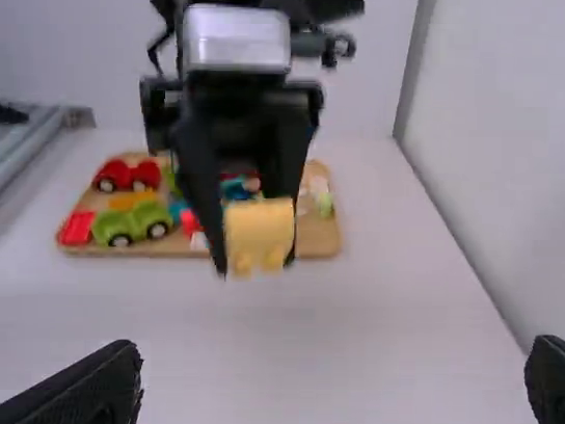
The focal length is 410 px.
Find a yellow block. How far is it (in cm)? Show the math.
Position in the image: (260, 228)
Opposite edges: (226, 240), (294, 234)
Size in the image = √((294 - 226)² + (240 - 234)²) = 68 px
True size ≈ 3.4 cm
Depth = focal length · true size / size in the image = 410 · 3.4 / 68 = 20.5 cm
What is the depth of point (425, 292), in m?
0.54
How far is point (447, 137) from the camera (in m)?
0.72
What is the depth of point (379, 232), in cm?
63.2
